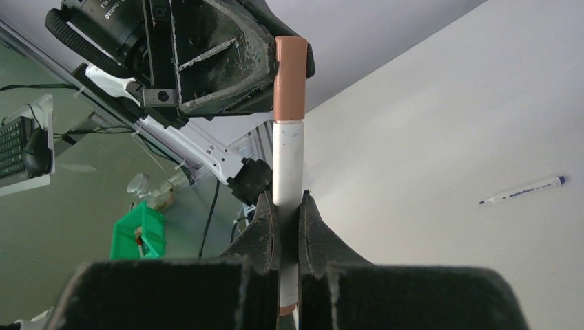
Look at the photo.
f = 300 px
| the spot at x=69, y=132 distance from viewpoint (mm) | 766 |
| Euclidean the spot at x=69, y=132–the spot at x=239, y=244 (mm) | 896 |
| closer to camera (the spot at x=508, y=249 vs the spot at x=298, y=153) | spot at x=298, y=153 |
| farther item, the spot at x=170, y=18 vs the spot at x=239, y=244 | spot at x=170, y=18 |
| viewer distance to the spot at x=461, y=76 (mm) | 627 |
